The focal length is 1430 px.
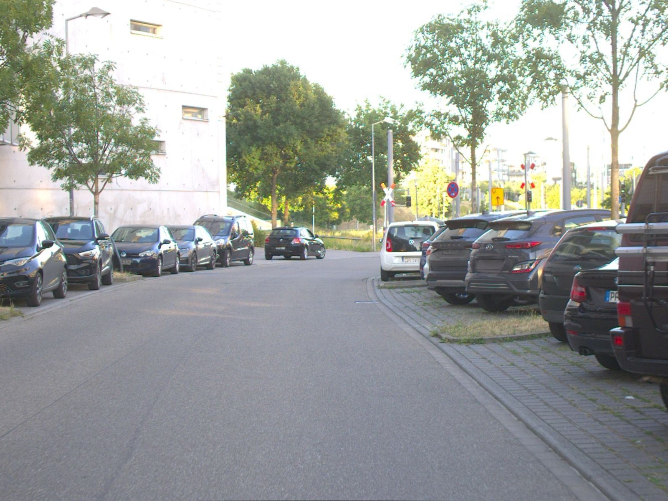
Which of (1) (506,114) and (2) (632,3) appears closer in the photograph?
(2) (632,3)

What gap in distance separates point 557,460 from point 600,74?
10.5m

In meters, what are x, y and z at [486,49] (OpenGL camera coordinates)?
(3.63, 4.74, -34.02)

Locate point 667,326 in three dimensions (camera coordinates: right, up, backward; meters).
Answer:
(2.21, -0.50, -9.51)

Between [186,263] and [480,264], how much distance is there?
68.9 feet

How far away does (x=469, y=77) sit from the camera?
1382 inches

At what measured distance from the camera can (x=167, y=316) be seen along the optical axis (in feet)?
74.0

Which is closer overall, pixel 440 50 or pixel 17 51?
pixel 17 51

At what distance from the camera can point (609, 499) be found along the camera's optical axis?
811cm

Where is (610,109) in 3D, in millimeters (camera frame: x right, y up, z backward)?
(3796, 1928, -19696)

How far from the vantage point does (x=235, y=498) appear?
312 inches

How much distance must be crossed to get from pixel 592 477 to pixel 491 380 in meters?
4.76

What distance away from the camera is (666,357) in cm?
960

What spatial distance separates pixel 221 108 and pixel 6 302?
3799 centimetres

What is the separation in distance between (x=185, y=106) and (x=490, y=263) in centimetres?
3710

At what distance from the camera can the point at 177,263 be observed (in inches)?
1606

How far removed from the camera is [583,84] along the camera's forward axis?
63.2ft

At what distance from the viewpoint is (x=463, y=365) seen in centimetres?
1512

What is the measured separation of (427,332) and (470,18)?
676 inches

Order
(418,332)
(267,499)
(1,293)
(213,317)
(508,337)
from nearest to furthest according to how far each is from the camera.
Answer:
(267,499) → (508,337) → (418,332) → (213,317) → (1,293)

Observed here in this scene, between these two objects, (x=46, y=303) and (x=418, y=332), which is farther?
(x=46, y=303)

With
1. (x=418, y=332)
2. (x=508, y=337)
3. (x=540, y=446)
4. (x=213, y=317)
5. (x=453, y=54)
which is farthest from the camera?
(x=453, y=54)

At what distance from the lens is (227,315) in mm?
22804
